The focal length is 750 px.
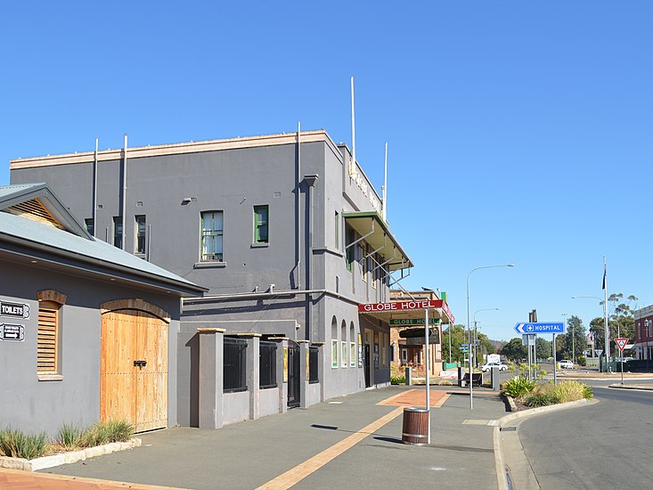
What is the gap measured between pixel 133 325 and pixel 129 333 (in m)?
0.19

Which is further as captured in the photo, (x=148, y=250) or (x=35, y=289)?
(x=148, y=250)

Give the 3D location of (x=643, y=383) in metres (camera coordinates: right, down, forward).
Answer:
(21.16, 9.24, 50.12)

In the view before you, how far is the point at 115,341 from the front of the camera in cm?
1437

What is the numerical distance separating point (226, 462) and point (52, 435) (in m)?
2.92

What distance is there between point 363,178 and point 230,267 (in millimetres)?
10051

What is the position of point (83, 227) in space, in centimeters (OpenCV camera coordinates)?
(-525, -38, 1624)

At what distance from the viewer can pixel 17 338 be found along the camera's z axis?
11563 millimetres

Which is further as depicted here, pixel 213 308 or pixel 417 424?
pixel 213 308

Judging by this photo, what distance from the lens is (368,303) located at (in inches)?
1373

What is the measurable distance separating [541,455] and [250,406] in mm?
7236

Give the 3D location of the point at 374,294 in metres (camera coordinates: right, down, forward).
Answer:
(2.49, 2.56, 38.87)

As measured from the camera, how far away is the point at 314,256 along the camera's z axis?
2716 cm

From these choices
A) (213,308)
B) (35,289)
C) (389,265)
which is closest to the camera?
(35,289)

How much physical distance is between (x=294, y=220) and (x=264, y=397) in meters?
9.39

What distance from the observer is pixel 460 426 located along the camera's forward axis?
758 inches

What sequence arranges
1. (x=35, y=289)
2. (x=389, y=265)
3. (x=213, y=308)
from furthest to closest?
(x=389, y=265), (x=213, y=308), (x=35, y=289)

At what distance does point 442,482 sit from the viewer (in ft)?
36.4

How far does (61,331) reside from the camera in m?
12.7

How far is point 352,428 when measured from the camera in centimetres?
1766

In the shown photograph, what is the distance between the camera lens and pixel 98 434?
1231 cm

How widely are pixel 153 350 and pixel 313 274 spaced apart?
1202 cm

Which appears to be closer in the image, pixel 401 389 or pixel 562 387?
pixel 562 387
